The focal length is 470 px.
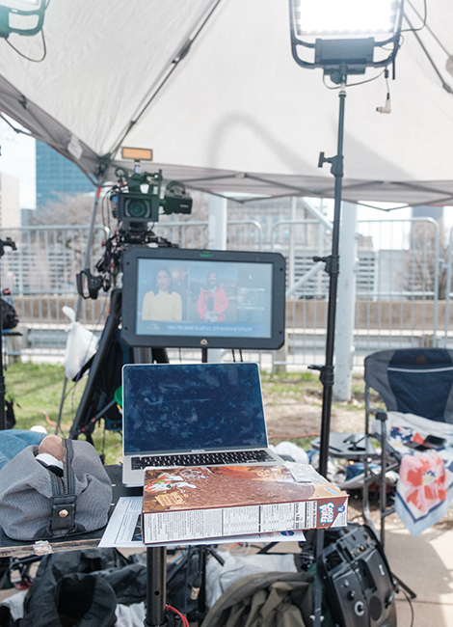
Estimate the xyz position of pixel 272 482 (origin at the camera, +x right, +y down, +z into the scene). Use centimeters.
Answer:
(10, 38, 105)

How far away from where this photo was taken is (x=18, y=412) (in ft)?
15.2

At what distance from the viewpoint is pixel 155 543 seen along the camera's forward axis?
0.89 metres

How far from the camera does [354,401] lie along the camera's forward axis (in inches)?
203

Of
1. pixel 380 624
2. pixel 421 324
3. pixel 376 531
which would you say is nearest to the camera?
pixel 380 624

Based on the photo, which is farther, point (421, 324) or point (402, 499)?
point (421, 324)

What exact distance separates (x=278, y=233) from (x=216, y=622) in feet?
15.9

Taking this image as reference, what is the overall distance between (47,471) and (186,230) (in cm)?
542

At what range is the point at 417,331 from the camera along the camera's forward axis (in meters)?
5.55

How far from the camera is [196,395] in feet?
4.62

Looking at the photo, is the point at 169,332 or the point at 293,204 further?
the point at 293,204

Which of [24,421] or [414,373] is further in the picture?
[24,421]

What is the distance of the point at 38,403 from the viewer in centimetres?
494

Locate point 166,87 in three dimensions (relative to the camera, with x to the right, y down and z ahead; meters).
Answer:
(-0.35, -1.31, 2.71)

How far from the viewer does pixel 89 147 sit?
122 inches

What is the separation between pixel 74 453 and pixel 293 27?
1657mm

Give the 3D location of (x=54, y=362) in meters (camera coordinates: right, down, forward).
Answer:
(-2.48, 0.70, 6.75)

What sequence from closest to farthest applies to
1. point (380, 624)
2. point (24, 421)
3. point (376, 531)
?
1. point (380, 624)
2. point (376, 531)
3. point (24, 421)

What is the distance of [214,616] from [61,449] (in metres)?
0.90

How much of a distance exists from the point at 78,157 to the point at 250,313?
6.42 ft

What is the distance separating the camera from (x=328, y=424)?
6.47 feet

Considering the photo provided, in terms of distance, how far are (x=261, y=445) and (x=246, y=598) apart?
653mm

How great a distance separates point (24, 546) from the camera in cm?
93
